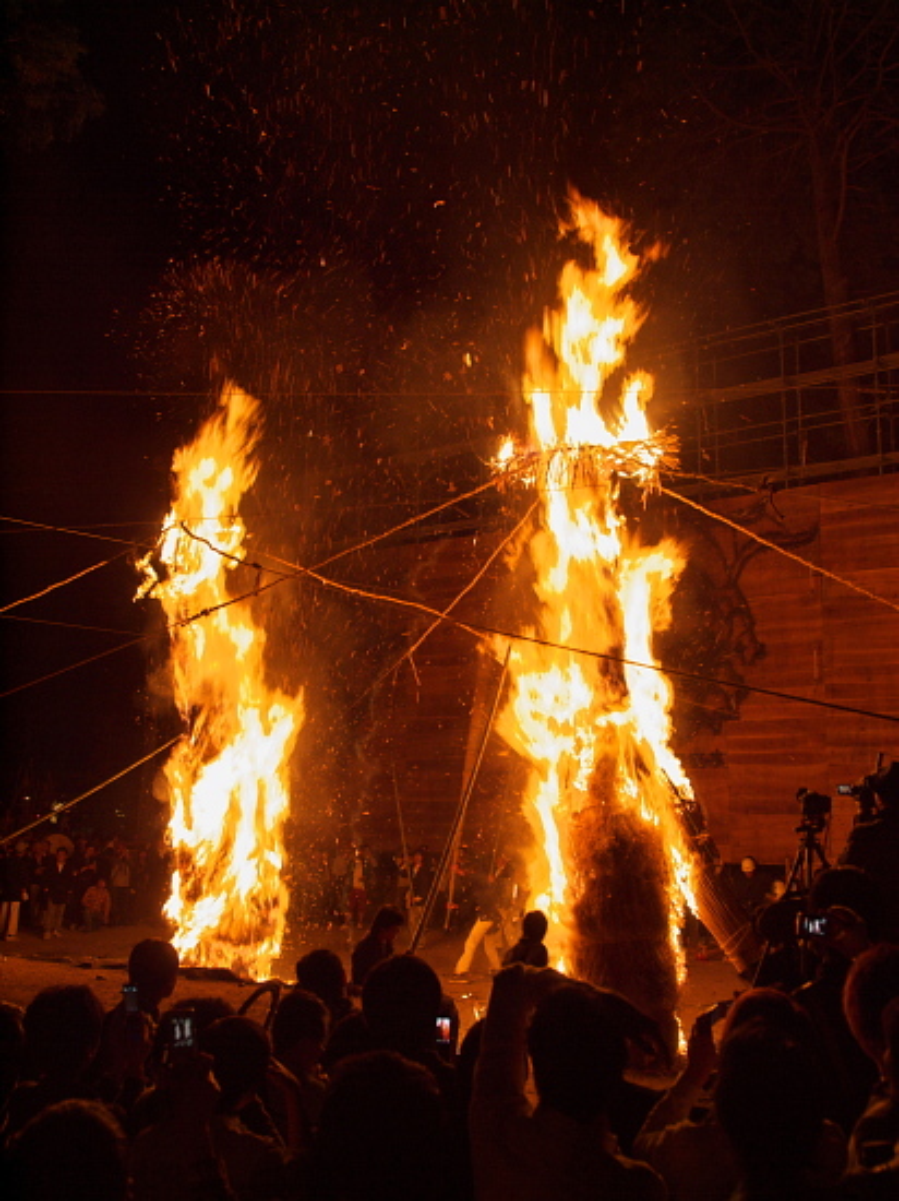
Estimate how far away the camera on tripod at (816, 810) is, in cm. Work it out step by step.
Edge pixels: (816, 791), (816, 832)
Real size ≈ 25.0 cm
Size in pixels = 832 − 791 = 41 px
Focal length ≈ 1170 px
Distance = focal length × real size / size in pixels = 1170 × 25.0 / 41 = 713.4 cm
